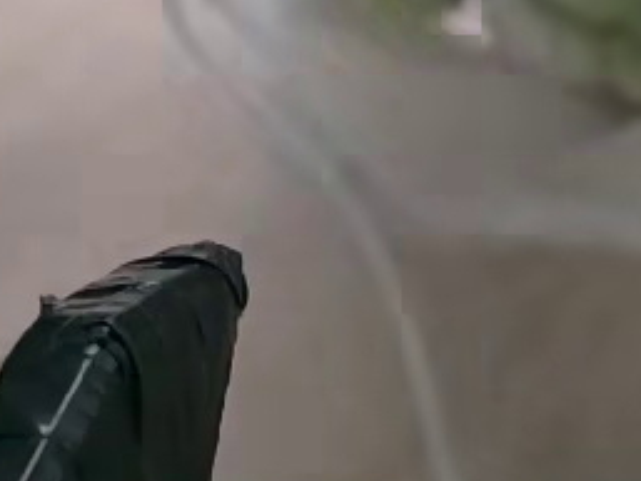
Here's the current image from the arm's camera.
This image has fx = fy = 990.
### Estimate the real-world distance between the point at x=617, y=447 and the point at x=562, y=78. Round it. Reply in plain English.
As the crow flies, the point at x=617, y=447 to the point at x=562, y=78 is 9 centimetres.

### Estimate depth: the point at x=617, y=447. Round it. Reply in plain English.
Looking through the camera, the point at x=617, y=447 is about 15 centimetres away.

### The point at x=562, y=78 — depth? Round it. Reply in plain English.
As far as I can tell, the point at x=562, y=78 is 21 centimetres from the camera.

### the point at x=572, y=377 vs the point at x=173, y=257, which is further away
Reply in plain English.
Of the point at x=572, y=377 and the point at x=173, y=257, the one with the larger depth is the point at x=572, y=377.

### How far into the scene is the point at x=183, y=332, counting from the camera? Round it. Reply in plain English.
The estimated depth of the point at x=183, y=332 from the camera is 9 centimetres.

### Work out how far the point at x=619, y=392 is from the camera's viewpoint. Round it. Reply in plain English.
Looking through the camera, the point at x=619, y=392 is about 16 centimetres away.

